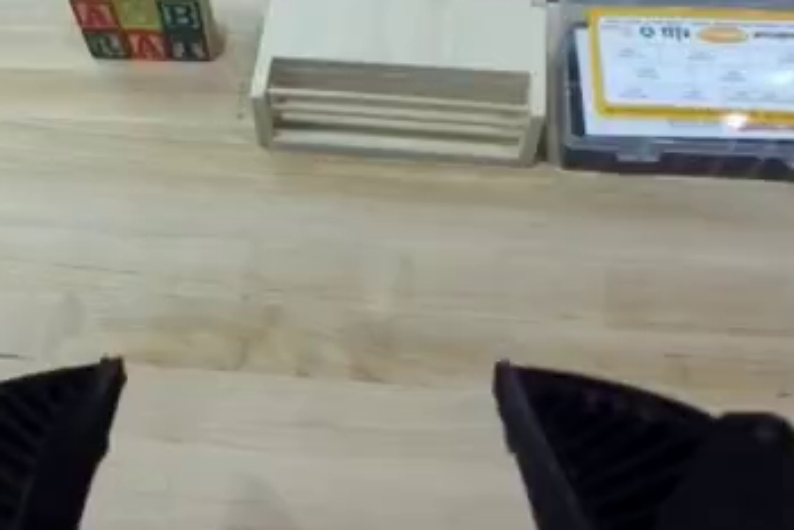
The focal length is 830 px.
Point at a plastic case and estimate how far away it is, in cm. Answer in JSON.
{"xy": [713, 146], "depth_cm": 51.4}
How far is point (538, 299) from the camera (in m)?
0.510
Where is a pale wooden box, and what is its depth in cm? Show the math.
Position in the image: (399, 62)
Opposite edges: (257, 60), (545, 76)
Apparent size = √((545 − 257)² + (76 − 60)²) = 288 px
True size ≈ 18.4 cm
Depth = focal length × true size / apparent size = 830 × 18.4 / 288 = 53.0 cm
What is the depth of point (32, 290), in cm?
53.3
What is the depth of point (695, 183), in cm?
54.3
